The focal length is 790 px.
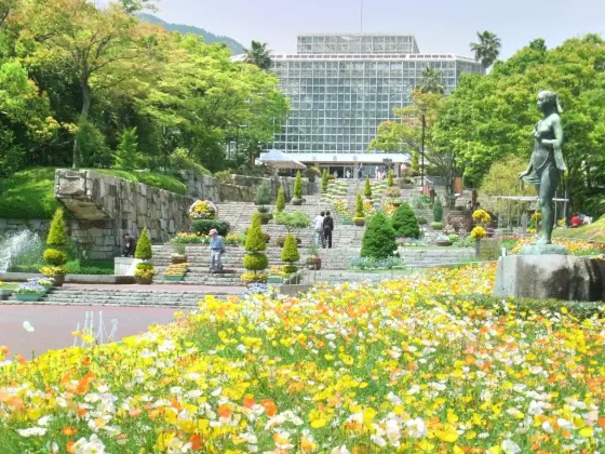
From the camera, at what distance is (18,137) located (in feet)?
107

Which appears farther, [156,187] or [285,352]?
[156,187]

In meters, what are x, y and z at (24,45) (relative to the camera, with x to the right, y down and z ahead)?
(-11.55, -7.52, 33.16)

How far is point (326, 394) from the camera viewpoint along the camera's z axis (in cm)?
445

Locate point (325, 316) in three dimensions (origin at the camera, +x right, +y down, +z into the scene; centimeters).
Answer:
(24, 93, 825)

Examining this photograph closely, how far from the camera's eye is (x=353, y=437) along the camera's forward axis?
3870 mm

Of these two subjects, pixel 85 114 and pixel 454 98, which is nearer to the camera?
pixel 85 114

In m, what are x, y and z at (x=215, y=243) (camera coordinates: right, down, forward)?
(-2.78, 0.54, 25.36)

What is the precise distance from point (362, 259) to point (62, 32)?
1613 cm

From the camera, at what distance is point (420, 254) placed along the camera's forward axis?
28.6 m

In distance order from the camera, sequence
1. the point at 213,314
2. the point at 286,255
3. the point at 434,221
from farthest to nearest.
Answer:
the point at 434,221 > the point at 286,255 > the point at 213,314

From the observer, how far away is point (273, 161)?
216 feet

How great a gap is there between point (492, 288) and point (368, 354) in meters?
7.41

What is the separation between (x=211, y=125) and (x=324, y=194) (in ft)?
30.0

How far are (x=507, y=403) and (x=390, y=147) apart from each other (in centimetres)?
5145

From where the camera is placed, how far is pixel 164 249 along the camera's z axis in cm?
2975

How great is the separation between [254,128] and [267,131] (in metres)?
1.59

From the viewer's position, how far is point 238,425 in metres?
3.79

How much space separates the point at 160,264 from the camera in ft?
92.6

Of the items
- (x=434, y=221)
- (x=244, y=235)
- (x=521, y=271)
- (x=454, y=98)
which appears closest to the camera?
(x=521, y=271)

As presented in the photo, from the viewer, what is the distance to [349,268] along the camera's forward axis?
89.7 feet

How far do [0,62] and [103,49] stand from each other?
409 cm

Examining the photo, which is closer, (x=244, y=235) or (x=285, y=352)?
(x=285, y=352)
